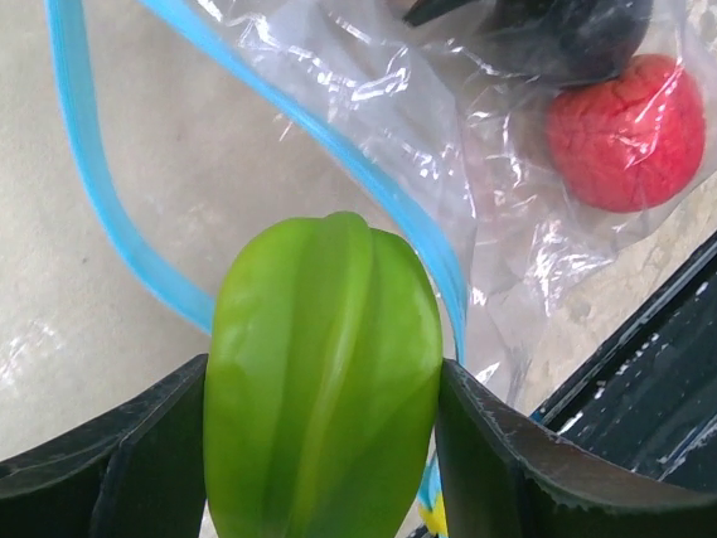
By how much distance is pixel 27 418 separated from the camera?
0.20 meters

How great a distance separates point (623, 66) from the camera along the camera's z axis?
235mm

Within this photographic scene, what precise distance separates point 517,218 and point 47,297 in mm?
212

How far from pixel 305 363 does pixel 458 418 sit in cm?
3.3

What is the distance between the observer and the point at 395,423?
12.0 centimetres

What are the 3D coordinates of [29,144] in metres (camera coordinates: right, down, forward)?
(-0.126, -0.048, 0.206)

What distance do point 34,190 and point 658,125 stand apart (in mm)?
253

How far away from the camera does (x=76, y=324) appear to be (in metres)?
0.21

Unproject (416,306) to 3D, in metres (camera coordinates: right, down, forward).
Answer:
(0.013, 0.009, 0.126)

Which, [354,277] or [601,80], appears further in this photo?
[601,80]

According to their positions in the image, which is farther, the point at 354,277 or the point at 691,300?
the point at 691,300

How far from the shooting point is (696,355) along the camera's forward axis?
30.3 cm

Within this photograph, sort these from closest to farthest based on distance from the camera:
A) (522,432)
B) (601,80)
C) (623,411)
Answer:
(522,432)
(601,80)
(623,411)

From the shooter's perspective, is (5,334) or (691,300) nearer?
(5,334)

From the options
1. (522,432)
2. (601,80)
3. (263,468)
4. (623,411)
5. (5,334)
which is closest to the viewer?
(522,432)

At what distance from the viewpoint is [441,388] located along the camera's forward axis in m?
0.12

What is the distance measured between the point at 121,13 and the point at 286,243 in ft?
0.50

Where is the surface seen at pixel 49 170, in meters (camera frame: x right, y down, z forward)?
(-0.119, -0.038, 0.208)

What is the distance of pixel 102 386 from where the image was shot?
0.698 ft

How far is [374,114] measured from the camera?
0.25 meters

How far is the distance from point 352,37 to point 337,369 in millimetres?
182

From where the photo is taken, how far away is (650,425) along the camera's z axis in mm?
292

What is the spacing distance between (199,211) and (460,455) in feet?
0.53
